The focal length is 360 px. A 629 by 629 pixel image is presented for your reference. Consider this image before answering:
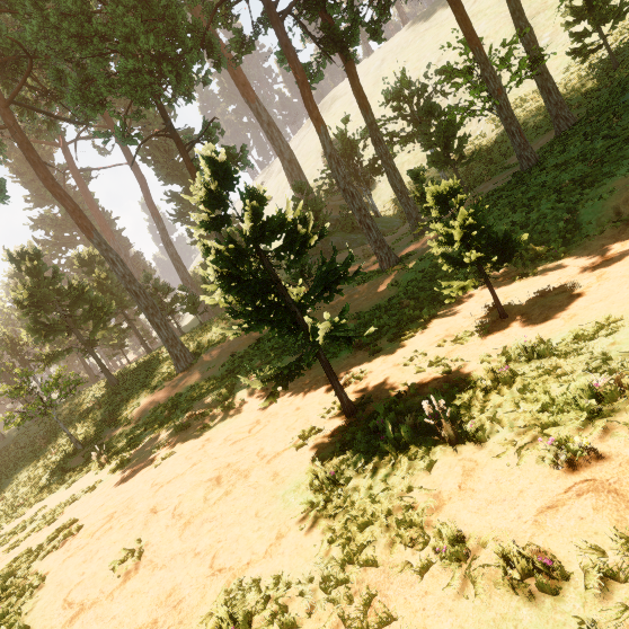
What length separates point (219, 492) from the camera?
24.0ft

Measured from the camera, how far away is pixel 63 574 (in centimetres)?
676

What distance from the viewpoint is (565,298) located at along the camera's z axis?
8315 millimetres

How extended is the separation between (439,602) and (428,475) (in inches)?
69.0

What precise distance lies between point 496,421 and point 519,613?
8.89ft

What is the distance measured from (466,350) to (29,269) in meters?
26.7

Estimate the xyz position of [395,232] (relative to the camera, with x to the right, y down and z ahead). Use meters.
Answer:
(5.98, -6.10, 27.71)

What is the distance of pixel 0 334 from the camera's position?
3273cm

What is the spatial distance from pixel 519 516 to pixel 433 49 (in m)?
63.5

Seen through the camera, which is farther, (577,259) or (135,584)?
(577,259)

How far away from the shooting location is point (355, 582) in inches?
163

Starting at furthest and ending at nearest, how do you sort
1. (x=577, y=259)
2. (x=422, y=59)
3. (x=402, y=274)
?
(x=422, y=59), (x=402, y=274), (x=577, y=259)

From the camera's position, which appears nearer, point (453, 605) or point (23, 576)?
point (453, 605)

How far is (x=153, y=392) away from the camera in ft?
65.9

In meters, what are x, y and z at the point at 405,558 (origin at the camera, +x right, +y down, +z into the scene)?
(1.05, 2.88, 4.21)

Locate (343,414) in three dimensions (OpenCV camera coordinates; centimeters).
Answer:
(65, 234, 840)

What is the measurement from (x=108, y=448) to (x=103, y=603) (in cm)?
1256

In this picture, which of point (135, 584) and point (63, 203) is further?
point (63, 203)

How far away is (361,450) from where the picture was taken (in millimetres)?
6466

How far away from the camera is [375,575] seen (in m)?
4.18

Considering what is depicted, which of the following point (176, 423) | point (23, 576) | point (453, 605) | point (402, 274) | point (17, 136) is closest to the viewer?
point (453, 605)

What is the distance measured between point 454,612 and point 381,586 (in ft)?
2.81

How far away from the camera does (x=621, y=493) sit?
3.65 meters
